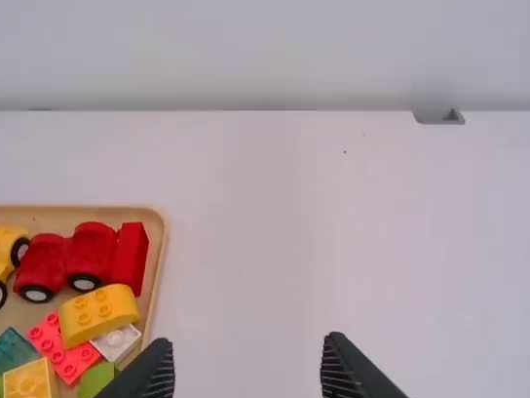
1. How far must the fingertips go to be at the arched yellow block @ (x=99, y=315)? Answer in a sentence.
The arched yellow block @ (x=99, y=315) is located 0.241 m from the end effector's fingertips.
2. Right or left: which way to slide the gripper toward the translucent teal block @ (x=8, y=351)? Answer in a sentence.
The translucent teal block @ (x=8, y=351) is positioned to the gripper's left.
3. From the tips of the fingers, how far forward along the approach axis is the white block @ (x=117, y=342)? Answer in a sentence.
Along where the gripper points, the separation between its tips and the white block @ (x=117, y=342) is 0.163 m.
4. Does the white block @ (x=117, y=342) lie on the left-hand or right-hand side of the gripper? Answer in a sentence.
With respect to the fingers, the white block @ (x=117, y=342) is located on the left.
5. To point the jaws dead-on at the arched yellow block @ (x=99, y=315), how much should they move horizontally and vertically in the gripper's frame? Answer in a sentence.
Aligning the claw with the arched yellow block @ (x=99, y=315) in the gripper frame takes 0.117 m left and 0.129 m down.
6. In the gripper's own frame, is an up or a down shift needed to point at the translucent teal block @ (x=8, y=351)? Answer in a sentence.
To aim directly at the translucent teal block @ (x=8, y=351), the end effector must shift, in its own frame, down.
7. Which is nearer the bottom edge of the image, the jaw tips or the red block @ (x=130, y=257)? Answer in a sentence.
The jaw tips are closer to the bottom edge than the red block @ (x=130, y=257).
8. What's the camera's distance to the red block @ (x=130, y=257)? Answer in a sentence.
The depth at the red block @ (x=130, y=257) is 0.343 m.
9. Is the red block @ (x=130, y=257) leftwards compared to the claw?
yes
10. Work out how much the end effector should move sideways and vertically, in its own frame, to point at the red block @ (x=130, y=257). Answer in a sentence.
The alignment correction needed for the red block @ (x=130, y=257) in the gripper frame is 0.106 m left and 0.110 m down.
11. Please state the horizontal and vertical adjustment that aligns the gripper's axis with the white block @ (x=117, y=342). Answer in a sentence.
To line the gripper up with the white block @ (x=117, y=342) in its own frame, it should move 0.106 m left and 0.155 m down.
